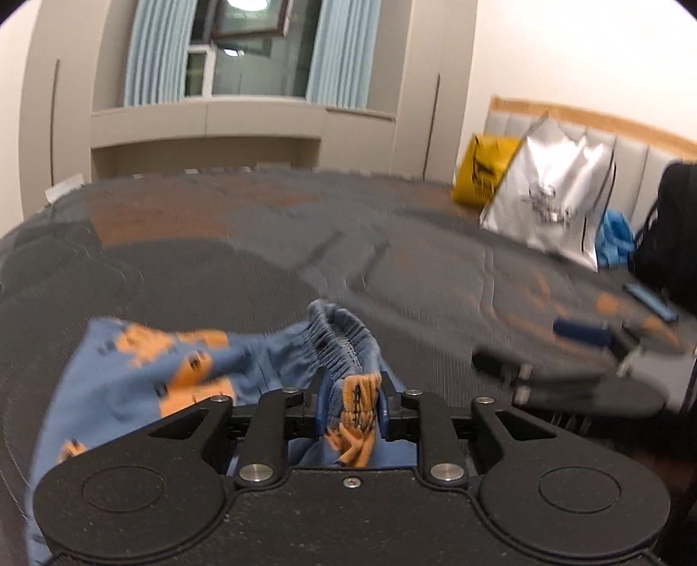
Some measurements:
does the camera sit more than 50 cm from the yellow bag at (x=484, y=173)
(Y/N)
Y
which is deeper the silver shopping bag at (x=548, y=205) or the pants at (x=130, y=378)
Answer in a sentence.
The silver shopping bag is the more distant one.
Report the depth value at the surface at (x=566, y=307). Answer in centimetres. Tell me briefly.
Roughly 43.5 cm.
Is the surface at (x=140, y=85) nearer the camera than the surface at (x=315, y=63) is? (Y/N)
Y
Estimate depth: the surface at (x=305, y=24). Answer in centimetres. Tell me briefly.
200.1 cm or so.
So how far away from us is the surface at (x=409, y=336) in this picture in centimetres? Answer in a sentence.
It's roughly 29.8 cm from the lens.
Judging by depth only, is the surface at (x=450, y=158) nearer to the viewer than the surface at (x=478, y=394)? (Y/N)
N
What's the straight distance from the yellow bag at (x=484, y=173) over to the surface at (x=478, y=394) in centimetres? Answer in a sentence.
I get 84.3 cm.
